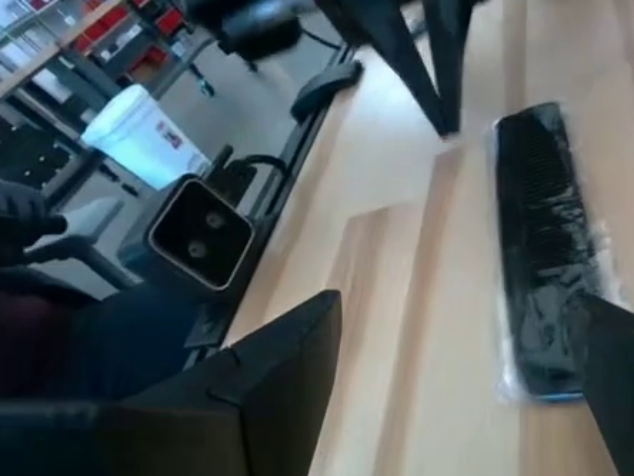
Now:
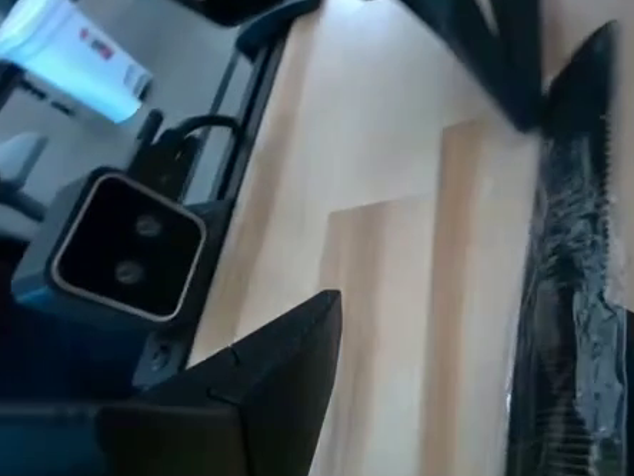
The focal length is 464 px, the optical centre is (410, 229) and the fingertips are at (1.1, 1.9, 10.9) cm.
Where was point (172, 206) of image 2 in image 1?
[232, 209]
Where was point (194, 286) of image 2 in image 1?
[242, 270]
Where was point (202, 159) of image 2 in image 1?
[256, 186]
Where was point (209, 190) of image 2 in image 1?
[259, 211]
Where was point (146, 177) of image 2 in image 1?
[216, 188]
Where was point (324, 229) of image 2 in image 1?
[342, 231]
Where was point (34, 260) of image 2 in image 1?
[135, 232]
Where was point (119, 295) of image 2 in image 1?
[190, 263]
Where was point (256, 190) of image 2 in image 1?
[295, 209]
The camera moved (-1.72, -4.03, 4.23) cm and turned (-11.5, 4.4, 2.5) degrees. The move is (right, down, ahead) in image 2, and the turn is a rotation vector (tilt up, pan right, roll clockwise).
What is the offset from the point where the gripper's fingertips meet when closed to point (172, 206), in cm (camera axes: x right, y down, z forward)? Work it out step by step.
Same point in image 1: (232, 209)
Lens distortion: small
Corrected for the turn = (232, 209) rotated by (11.5, -4.4, -2.5) degrees = (181, 120)
Shift in y = 120 − 206 = -86 px
Pixels from centre = 120 − 229 = -109 px
Depth = (focal length × move down − pixels from centre × move ahead) ÷ shift = (464 × (-4.03) − (-109) × 4.23) ÷ (-86) = (-1869.92 − (-461.07)) ÷ (-86) = -1408.85 ÷ (-86) = 16.4 cm
Right of the camera = (x − centre x) × depth ÷ focal length = (172 − 410) × 16.4 ÷ 464 = -8.4 cm
Down from the camera = (y − centre y) × depth ÷ focal length = (206 − 229) × 16.4 ÷ 464 = -0.8 cm
Offset = (right, down, depth) − fingertips = (-8.4, -0.8, 16.4) − (1.1, 1.9, 10.9) = (-9.5, -2.7, 5.5) cm
Is that point where the fingertips would close? no
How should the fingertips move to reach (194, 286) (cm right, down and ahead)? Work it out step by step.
Same point in image 1: (242, 270)
Lens distortion: small
Corrected for the turn = (242, 270) rotated by (11.5, -4.4, -2.5) degrees = (200, 185)
Shift in y = 185 − 286 = -101 px
Pixels from centre = 185 − 229 = -44 px
Depth = (focal length × move down − pixels from centre × move ahead) ÷ shift = (464 × (-4.03) − (-44) × 4.23) ÷ (-101) = (-1869.92 − (-186.12)) ÷ (-101) = -1683.8 ÷ (-101) = 16.7 cm
Right of the camera = (x − centre x) × depth ÷ focal length = (194 − 410) × 16.7 ÷ 464 = -7.8 cm
Down from the camera = (y − centre y) × depth ÷ focal length = (286 − 229) × 16.7 ÷ 464 = 2.1 cm
Offset = (right, down, depth) − fingertips = (-7.8, 2.1, 16.7) − (1.1, 1.9, 10.9) = (-8.9, 0.2, 5.8) cm
Is that point where the fingertips would close? no
